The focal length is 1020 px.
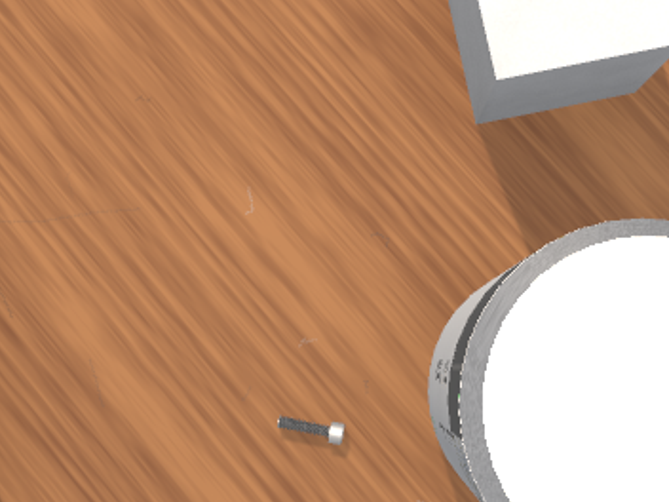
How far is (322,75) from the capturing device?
0.317 metres

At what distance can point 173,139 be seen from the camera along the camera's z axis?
0.316 m

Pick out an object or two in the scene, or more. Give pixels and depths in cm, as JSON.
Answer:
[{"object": "can", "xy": [641, 409], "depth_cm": 19.5}, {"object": "bolt", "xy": [314, 428], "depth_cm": 30.1}]

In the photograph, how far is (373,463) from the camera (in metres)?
0.304

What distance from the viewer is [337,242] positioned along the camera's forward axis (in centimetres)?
31.1

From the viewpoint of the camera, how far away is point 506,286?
0.202m

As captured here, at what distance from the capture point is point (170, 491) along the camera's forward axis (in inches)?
12.01

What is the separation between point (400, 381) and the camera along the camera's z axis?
1.005ft
